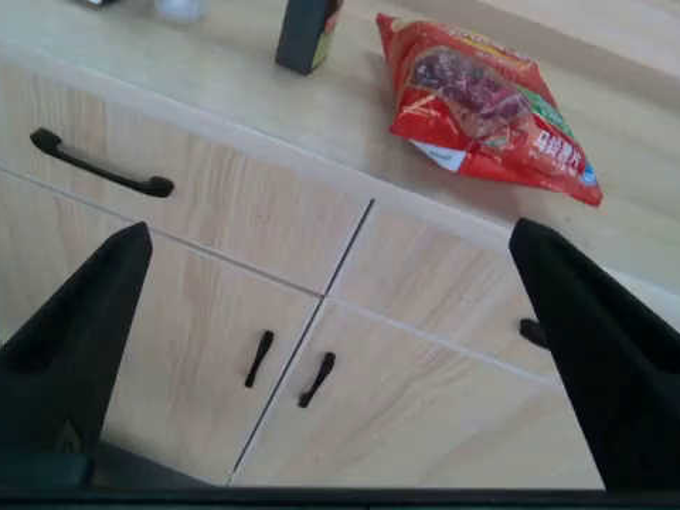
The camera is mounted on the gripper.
the depth at point <628, 380>? A rough figure will do.

Approx. 8 centimetres.

With point <666, 123> as zero, what's the depth of point <614, 46>? A rough figure will do.

Approx. 9 centimetres.

How far from the camera would you say point <276, 432> is? A rough figure will do.

Approx. 78 centimetres.

I'd like to know the distance between point <339, 417> and point <512, 146>. A rough figure will do.

Approx. 48 centimetres.

I need to know which is nearer the camera, point <512, 146> or point <339, 417>.

Point <512, 146>.

Can you tell how far point <655, 70> is from the camera? A rough figure will do.

Approx. 68 centimetres.

Determine the distance from point <276, 432> to point <666, 123>. A rough figure will do.

Approx. 70 centimetres.

